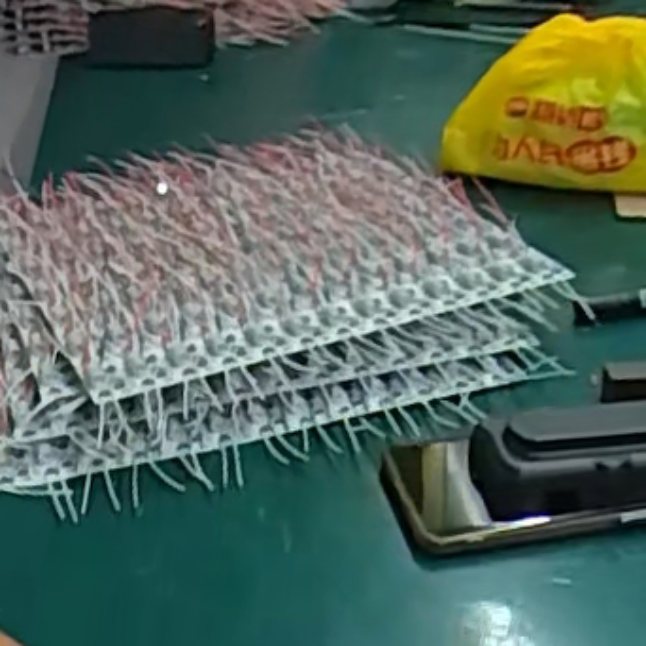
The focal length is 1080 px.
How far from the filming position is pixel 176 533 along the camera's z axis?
0.490 m

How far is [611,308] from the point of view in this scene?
65.3 centimetres

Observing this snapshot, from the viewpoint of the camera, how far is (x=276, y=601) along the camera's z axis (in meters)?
0.449

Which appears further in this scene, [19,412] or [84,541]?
[19,412]

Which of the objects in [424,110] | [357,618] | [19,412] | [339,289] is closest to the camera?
[357,618]

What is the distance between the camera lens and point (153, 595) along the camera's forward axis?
0.452 m

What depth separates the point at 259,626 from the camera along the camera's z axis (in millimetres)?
437

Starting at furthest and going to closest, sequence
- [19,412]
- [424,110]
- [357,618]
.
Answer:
1. [424,110]
2. [19,412]
3. [357,618]

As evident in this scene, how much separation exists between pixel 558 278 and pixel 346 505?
206 millimetres

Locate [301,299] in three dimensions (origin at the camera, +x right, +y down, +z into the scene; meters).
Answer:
(-0.012, -0.013, 0.610)

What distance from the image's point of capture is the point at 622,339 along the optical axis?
667mm

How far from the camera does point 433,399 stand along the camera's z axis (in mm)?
578

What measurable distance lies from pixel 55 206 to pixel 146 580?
1.202 ft

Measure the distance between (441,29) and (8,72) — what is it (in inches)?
19.69

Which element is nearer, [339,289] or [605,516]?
[605,516]

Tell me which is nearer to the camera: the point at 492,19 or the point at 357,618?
the point at 357,618

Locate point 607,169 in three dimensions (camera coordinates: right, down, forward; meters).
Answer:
(0.200, -0.109, 0.775)

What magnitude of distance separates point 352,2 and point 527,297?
720 millimetres

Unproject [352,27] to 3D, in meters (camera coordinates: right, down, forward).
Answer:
(0.032, -0.321, 1.172)

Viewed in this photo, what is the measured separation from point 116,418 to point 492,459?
185 millimetres

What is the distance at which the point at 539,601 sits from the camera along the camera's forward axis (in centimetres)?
45.4

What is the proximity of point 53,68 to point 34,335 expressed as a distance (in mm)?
692

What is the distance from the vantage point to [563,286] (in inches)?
24.36
